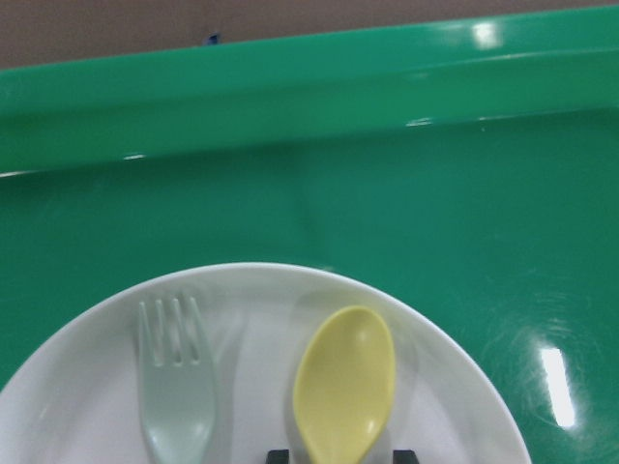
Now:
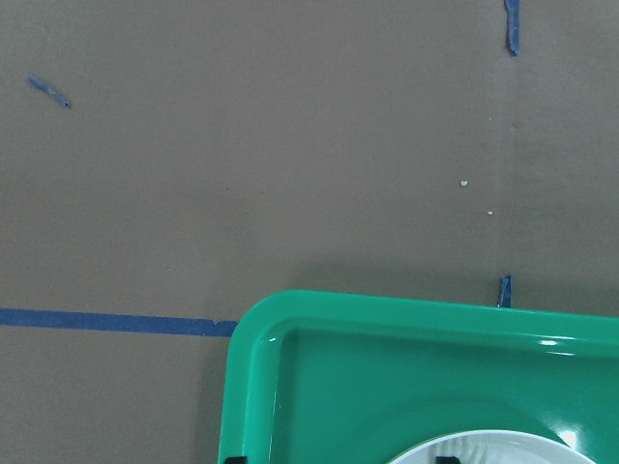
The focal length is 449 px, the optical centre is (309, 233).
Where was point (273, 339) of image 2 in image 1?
out of view
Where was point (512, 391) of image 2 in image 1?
[255, 217]
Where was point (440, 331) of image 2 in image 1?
[48, 113]
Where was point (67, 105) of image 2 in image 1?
out of view
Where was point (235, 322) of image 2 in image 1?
out of view
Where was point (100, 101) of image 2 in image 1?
out of view
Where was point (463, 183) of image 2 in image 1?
out of view
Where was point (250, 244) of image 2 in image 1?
out of view
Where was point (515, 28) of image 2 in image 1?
out of view
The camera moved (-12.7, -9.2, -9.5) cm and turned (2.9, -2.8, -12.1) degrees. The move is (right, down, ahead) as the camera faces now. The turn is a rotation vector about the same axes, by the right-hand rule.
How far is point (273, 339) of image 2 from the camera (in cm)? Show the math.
In image 1: out of view, so can't triangulate
Depth by eye ≈ 24.7 cm
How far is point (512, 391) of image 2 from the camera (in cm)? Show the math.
In image 1: (255, 217)
Lens distortion: small
Corrected for the turn = (255, 217) rotated by (-2.9, 2.8, 12.1) degrees = (279, 231)
Parallax in x = 279 − 512 = -233 px
Pixels from centre = 279 − 309 = -30 px
Depth = (focal length × move right − pixels from centre × move ahead) ÷ parallax = (449 × (-12.7) − (-30) × (-9.5)) ÷ (-233) = (-5702.3 − 285) ÷ (-233) = -5987.3 ÷ (-233) = 25.7 cm
